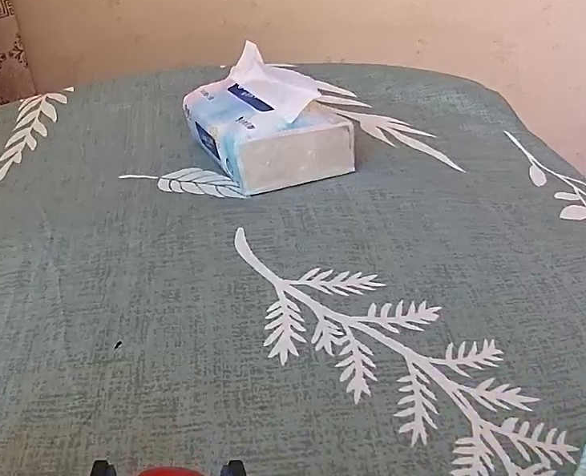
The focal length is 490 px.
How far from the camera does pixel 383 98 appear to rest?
490 millimetres

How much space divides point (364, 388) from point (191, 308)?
99 millimetres

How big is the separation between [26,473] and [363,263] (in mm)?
209

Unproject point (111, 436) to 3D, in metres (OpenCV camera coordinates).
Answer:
(-0.076, 0.084, 0.187)

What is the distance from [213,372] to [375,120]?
31.5cm

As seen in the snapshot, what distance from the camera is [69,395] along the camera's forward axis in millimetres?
204

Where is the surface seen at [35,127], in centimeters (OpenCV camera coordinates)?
(-25.4, -12.6, 45.5)

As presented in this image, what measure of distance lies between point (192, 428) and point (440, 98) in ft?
1.378

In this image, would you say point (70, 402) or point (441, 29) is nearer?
point (70, 402)

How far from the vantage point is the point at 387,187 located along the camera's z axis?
0.350 meters

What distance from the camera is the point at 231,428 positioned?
193 mm

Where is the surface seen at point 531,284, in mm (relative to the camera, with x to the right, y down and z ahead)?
(145, 19, 274)

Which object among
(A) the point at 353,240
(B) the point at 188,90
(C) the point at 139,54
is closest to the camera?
(A) the point at 353,240

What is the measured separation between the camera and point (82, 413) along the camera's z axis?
0.196 m

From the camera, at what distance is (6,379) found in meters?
0.209

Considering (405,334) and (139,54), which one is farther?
(139,54)

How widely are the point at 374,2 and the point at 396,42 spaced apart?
10.5cm

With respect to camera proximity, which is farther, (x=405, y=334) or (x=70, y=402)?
(x=405, y=334)

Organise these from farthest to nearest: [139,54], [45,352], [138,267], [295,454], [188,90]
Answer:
1. [139,54]
2. [188,90]
3. [138,267]
4. [45,352]
5. [295,454]

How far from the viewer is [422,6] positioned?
105.5 centimetres

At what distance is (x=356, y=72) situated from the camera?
0.518 m

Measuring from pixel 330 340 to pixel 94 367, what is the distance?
11.5 centimetres

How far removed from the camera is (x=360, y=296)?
260mm
